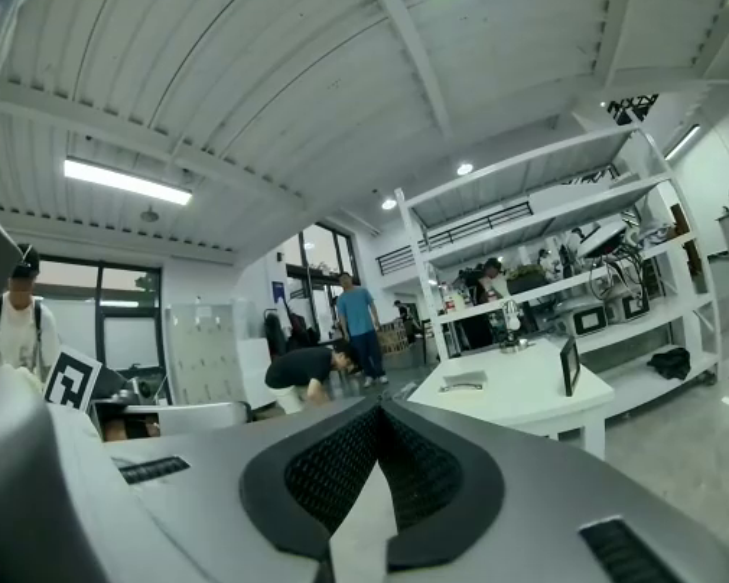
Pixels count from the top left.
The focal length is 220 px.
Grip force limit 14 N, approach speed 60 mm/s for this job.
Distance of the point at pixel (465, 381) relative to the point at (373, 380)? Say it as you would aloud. Two hundred sixty-three centimetres.
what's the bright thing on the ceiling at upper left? It's a long fluorescent-style light fixture.
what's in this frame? A wide-angle view of a workshop-like room with a few people, a white table, white metal shelving and dark gripper jaws in the foreground.
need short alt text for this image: Fisheye gripper view of a busy indoor workspace under a white ribbed ceiling.
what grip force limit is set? The grip force limit is 14 N.
